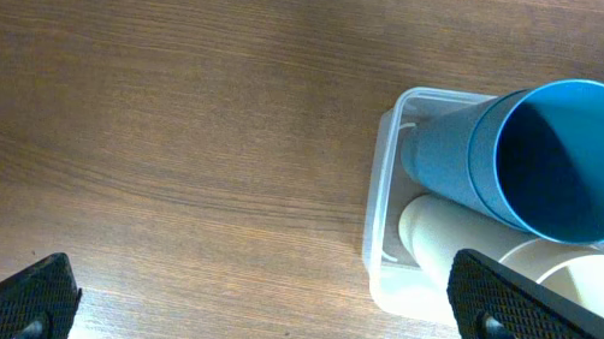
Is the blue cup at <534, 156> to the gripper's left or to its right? right
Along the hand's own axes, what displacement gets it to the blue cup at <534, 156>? right by 8.0 inches; down by 2.9 inches; forward by 7.3 inches
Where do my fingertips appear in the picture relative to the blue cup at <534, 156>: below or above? below
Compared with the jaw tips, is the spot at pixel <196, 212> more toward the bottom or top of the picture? top
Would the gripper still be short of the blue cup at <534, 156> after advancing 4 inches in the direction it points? yep
